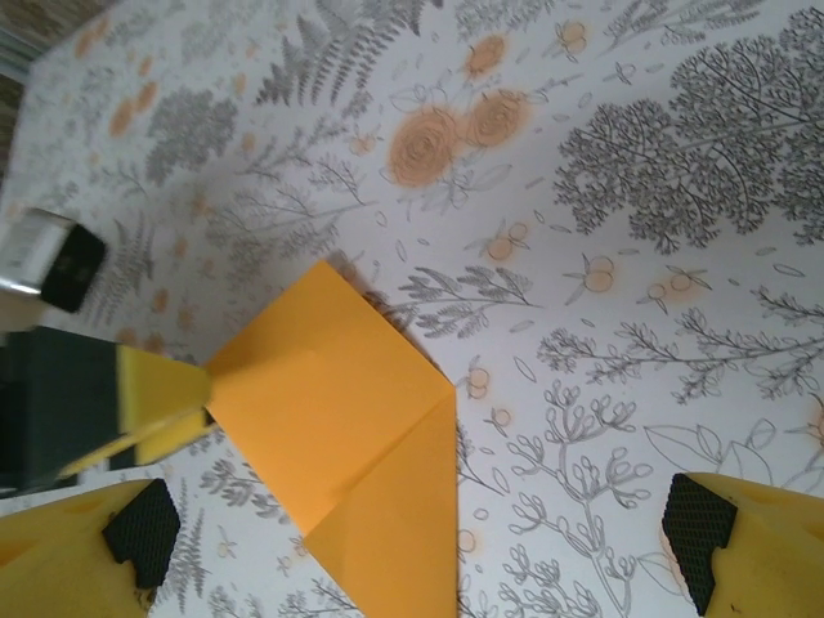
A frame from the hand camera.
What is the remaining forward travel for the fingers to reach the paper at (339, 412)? 5 in
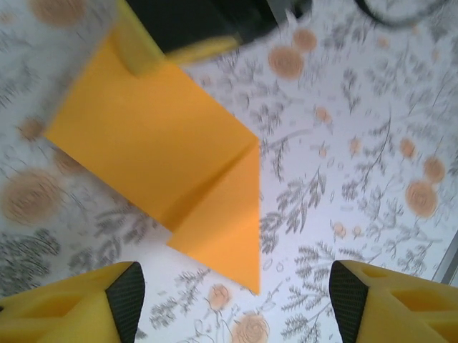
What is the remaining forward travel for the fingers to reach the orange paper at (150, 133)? 4 in
